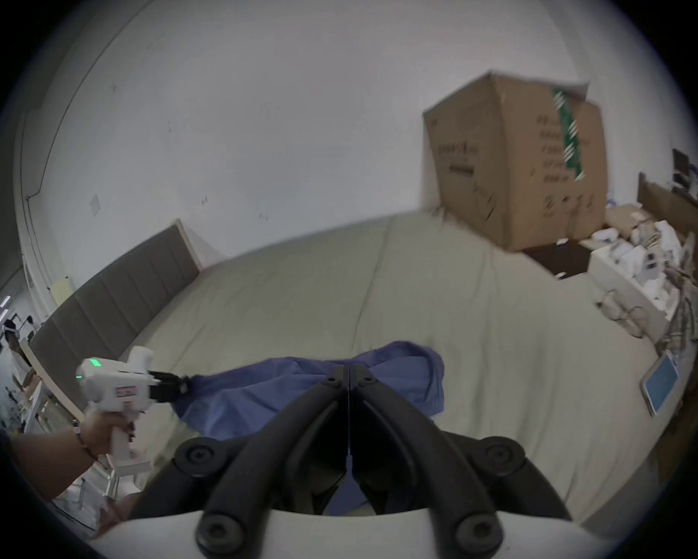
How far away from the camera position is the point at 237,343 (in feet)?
1.482

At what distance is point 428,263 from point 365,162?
2.144 ft

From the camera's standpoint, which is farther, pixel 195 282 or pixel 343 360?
pixel 195 282

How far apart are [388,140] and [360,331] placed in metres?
0.906

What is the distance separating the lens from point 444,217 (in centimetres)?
83.4

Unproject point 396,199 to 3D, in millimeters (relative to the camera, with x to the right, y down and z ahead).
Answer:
(238, -400, 1017)

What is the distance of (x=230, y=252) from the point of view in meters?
1.178

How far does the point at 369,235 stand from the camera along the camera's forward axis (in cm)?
84.1

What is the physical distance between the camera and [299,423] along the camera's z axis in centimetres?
6.2

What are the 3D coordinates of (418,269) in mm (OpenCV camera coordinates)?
(179, -25, 533)

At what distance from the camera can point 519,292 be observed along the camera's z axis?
14.04 inches

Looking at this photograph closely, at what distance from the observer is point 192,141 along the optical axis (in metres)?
0.825

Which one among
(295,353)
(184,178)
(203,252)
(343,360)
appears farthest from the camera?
(203,252)

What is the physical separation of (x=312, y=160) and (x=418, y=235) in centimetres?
62.5

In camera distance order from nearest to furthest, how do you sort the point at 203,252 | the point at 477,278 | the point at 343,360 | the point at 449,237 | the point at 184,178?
the point at 343,360 → the point at 477,278 → the point at 449,237 → the point at 184,178 → the point at 203,252

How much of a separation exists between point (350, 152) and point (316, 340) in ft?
2.895

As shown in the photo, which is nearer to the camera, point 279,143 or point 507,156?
point 507,156

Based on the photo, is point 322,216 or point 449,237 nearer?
point 449,237

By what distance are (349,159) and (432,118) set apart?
43.5cm

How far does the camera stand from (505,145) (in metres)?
0.364

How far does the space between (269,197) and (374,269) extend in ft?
2.488

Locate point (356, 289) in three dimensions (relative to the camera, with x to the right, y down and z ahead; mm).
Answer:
(19, 25, 522)

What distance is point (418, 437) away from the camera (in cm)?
5.3
